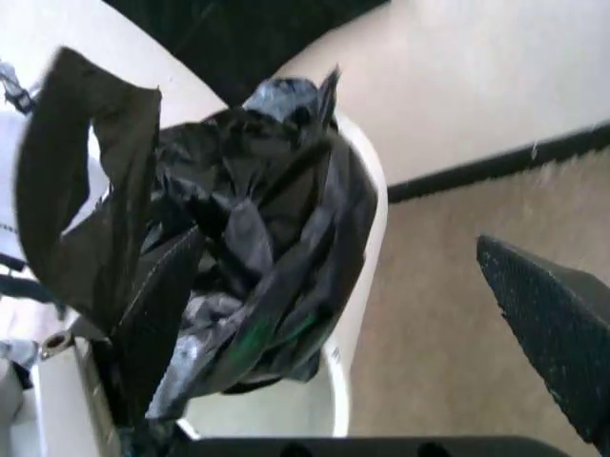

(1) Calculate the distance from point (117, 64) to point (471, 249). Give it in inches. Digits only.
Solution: 28.0
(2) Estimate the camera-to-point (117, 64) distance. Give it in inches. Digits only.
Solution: 21.3
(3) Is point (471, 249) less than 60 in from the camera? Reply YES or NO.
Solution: YES
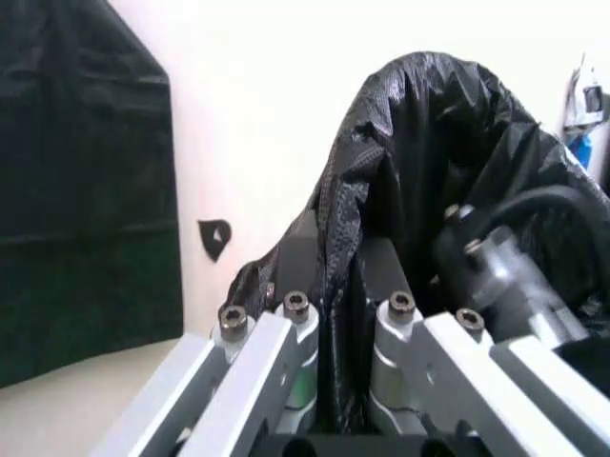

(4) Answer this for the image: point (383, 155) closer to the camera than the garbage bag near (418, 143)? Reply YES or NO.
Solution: YES
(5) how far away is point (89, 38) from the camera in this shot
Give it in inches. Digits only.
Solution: 11.7
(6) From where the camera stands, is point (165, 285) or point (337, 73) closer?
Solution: point (165, 285)
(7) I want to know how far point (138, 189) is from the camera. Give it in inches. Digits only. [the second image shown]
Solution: 13.5
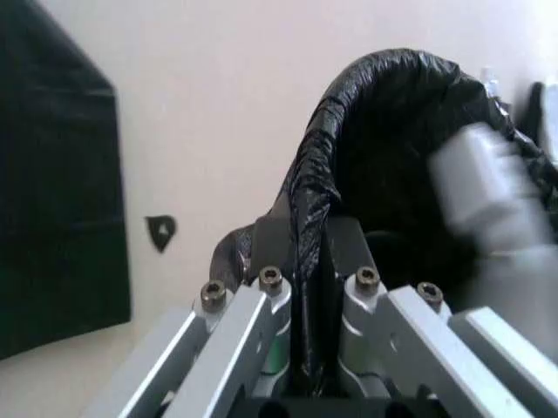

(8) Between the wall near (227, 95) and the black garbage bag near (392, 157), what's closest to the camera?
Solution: black garbage bag
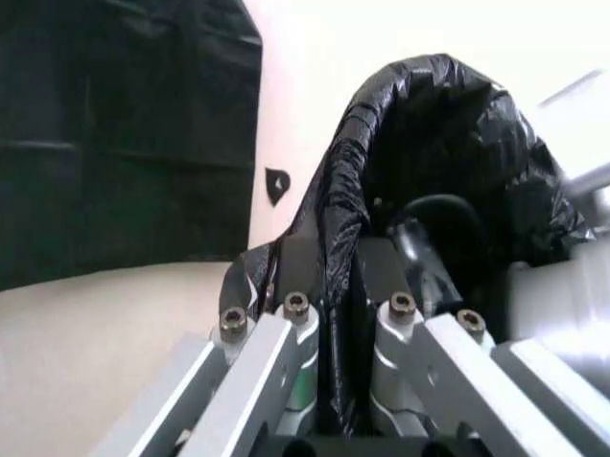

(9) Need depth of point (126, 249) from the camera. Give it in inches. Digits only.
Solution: 15.2
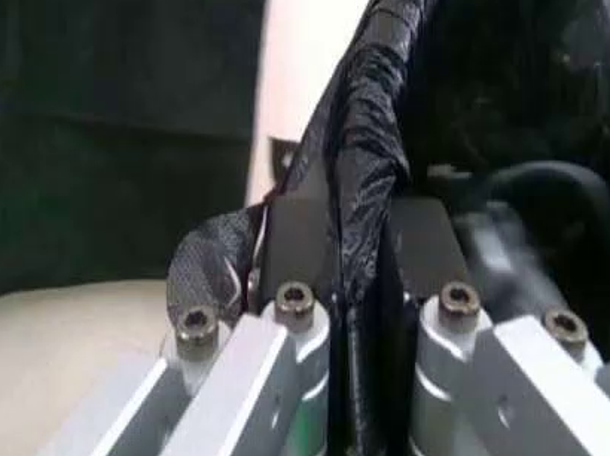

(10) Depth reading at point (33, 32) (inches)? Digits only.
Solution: 13.6
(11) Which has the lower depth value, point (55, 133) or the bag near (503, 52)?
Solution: bag near (503, 52)
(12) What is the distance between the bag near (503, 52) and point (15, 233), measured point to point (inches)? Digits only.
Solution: 14.7
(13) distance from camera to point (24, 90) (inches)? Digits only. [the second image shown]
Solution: 10.8
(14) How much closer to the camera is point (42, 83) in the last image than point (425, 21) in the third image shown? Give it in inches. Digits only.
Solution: 17.8
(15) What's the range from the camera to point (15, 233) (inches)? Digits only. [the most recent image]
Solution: 15.1
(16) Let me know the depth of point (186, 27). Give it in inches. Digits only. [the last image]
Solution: 15.9
